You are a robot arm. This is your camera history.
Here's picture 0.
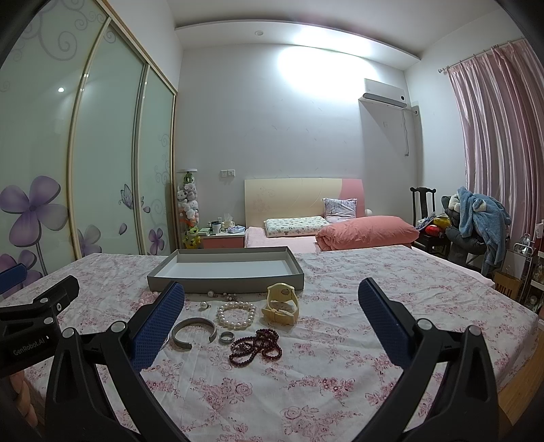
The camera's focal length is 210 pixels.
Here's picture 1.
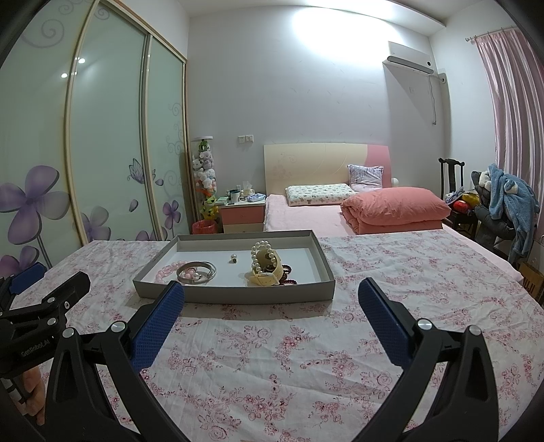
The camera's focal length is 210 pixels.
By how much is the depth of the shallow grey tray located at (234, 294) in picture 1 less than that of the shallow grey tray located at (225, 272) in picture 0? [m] 0.22 m
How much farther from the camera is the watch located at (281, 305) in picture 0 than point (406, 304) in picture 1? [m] 0.10 m
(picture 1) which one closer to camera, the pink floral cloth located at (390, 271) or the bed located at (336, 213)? the pink floral cloth
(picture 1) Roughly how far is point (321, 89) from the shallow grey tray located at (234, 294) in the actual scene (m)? 2.40 m
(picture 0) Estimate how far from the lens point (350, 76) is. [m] 2.32 m
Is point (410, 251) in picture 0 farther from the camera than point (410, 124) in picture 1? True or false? false
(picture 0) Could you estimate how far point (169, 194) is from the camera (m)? 2.23 m
